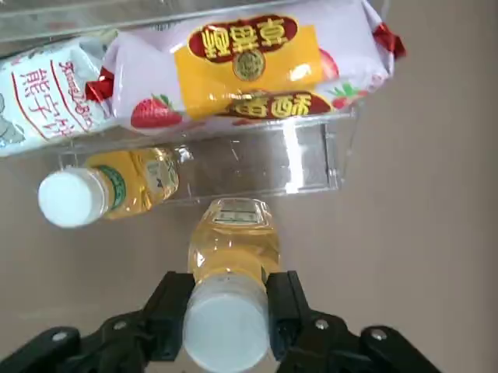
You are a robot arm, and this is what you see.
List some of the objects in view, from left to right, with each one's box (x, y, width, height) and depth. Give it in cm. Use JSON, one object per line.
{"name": "white snack package", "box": [0, 37, 112, 119], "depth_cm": 18.2}
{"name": "clear plastic container", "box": [2, 119, 354, 85], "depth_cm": 35.4}
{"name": "white snack package", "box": [87, 0, 317, 136], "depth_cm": 17.0}

